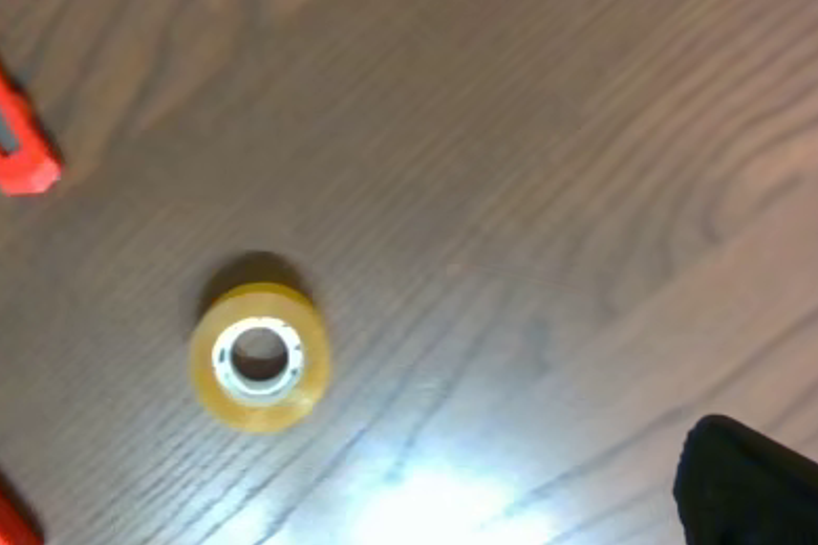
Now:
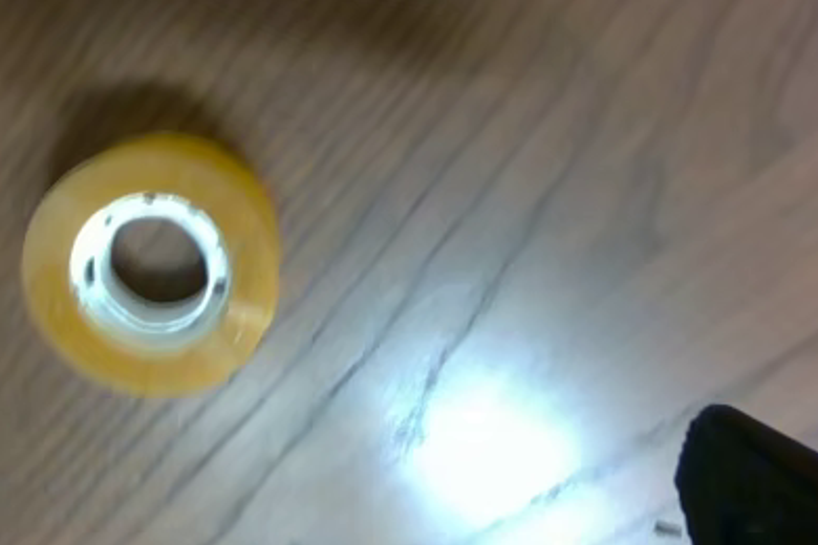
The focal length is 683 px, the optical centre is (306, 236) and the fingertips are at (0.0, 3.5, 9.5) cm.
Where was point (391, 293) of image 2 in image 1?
[390, 385]
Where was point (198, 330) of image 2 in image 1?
[278, 395]
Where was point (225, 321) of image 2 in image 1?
[294, 392]
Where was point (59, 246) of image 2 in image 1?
[209, 341]
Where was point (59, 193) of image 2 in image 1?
[215, 311]
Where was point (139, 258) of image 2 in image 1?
[245, 350]
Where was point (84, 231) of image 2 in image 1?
[224, 333]
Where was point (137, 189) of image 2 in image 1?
[258, 313]
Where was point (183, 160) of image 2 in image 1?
[281, 299]
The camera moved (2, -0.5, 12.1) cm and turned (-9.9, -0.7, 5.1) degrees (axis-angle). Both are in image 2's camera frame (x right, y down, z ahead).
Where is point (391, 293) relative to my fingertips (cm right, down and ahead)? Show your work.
Match in image 1: (390, 385)
Lens distortion: small
Corrected for the turn = (390, 385) rotated by (9.9, 0.7, -5.1) degrees = (404, 257)
Parallax in y = 257 - 293 = -36 px
Pixels from centre = 257 - 236 = 21 px
Depth = (focal length * move down - pixels from centre * move ahead) / parallax = (683 * (-0.5) - 21 * 12.1) / (-36) = (-341.5 - 254.1) / (-36) = -595.6 / (-36) = 16.5 cm
Right of the camera = (x - centre x) * depth / focal length = (391 - 306) * 16.5 / 683 = 2.1 cm
Down from the camera = (y - centre y) * depth / focal length = (293 - 236) * 16.5 / 683 = 1.4 cm
From the fingertips = (right, down, depth) - fingertips = (2.1, 1.4, 16.5) - (0.0, 3.5, 9.5) = (2.1, -2.1, 7.0) cm
Between the fingers? no
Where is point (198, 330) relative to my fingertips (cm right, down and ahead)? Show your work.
Match in image 1: (278, 395)
Lens distortion: small
Corrected for the turn = (278, 395) rotated by (9.9, 0.7, -5.1) degrees = (296, 276)
Parallax in x = 296 - 198 = 98 px
Pixels from centre = 296 - 306 = -10 px
Depth = (focal length * move right - pixels from centre * move ahead) / parallax = (683 * 2 - (-10) * 12.1) / 98 = (1366 - (-121)) / 98 = 1487 / 98 = 15.2 cm
Right of the camera = (x - centre x) * depth / focal length = (198 - 306) * 15.2 / 683 = -2.4 cm
Down from the camera = (y - centre y) * depth / focal length = (330 - 236) * 15.2 / 683 = 2.1 cm
From the fingertips = (right, down, depth) - fingertips = (-2.4, 2.1, 15.2) - (0.0, 3.5, 9.5) = (-2.4, -1.4, 5.7) cm
Between the fingers? no
